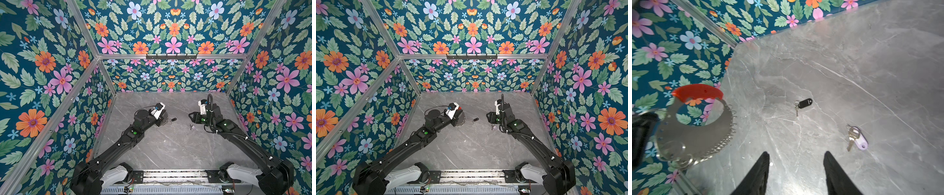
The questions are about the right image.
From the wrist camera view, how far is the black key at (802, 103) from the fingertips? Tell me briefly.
Looks like 10.2 inches.
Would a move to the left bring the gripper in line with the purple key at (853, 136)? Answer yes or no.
No.
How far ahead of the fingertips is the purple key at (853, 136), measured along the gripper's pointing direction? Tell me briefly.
Approx. 5.0 inches.
